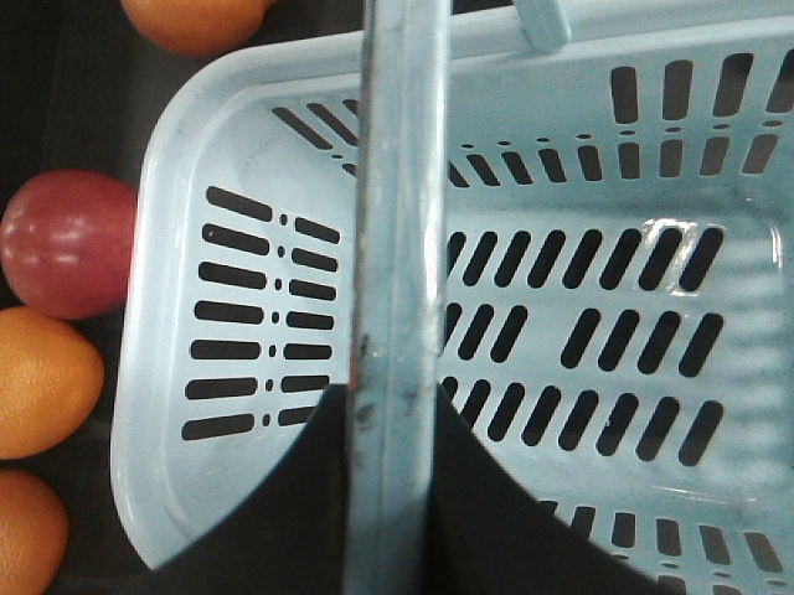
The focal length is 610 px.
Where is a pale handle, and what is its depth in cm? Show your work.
Location: (397, 186)
Edge pixels: (355, 295), (442, 299)
Size in the image = √((442 − 355)² + (299 − 295)²) = 87 px
True size ≈ 1.2 cm
Distance from the camera = focal length × true size ÷ size in the image = 610 × 1.2 ÷ 87 = 8.4 cm
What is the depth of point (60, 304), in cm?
36.3
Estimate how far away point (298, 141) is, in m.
0.277
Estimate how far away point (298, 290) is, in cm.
31.1
